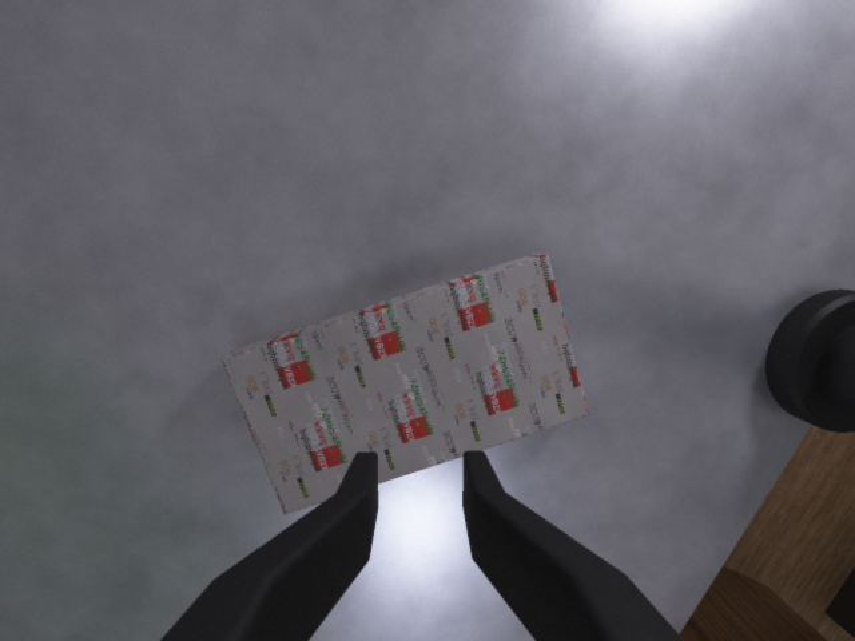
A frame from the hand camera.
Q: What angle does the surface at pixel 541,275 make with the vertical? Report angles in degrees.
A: 90
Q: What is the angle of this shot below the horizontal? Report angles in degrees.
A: 80
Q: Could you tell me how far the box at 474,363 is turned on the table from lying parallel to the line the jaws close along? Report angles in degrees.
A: 17
